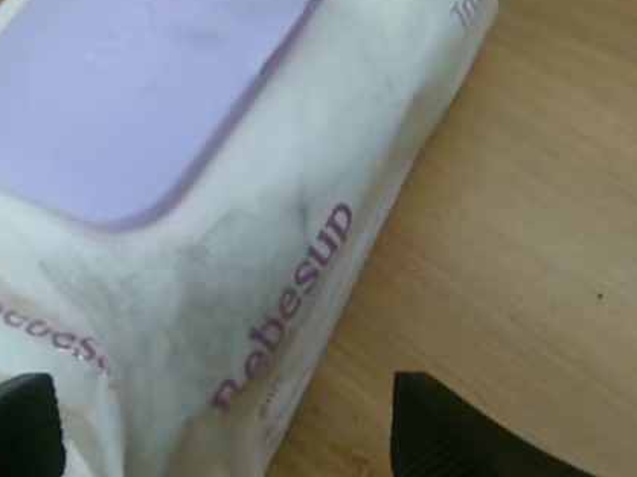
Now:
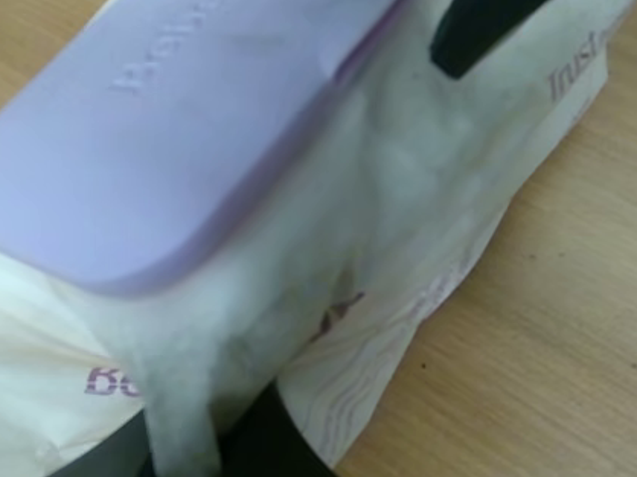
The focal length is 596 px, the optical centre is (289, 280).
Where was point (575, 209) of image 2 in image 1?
[480, 177]
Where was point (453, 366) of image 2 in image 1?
[351, 306]
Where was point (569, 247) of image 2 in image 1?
[470, 210]
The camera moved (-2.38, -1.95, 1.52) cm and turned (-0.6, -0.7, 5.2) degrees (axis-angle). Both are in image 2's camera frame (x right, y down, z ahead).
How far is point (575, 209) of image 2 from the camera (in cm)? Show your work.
Match in image 1: (480, 177)
Lens distortion: small
With the camera's turn undone = (480, 177) rotated by (0.6, 0.7, -5.2) degrees = (478, 153)
Shift in x = 478 - 575 = -97 px
Pixels from centre = 478 - 289 = 189 px
Depth = (focal length · move right - pixels from centre · move ahead) / shift = (596 · (-2.38) - 189 · 1.52) / (-97) = (-1418.48 - 287.28) / (-97) = -1705.76 / (-97) = 17.6 cm
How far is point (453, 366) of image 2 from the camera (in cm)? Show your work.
Match in image 1: (351, 306)
Lens distortion: small
With the camera's turn undone = (351, 306) rotated by (0.6, 0.7, -5.2) degrees = (360, 294)
Shift in x = 360 - 453 = -93 px
Pixels from centre = 360 - 289 = 71 px
Depth = (focal length · move right - pixels from centre · move ahead) / shift = (596 · (-2.38) - 71 · 1.52) / (-93) = (-1418.48 - 107.92) / (-93) = -1526.4 / (-93) = 16.4 cm
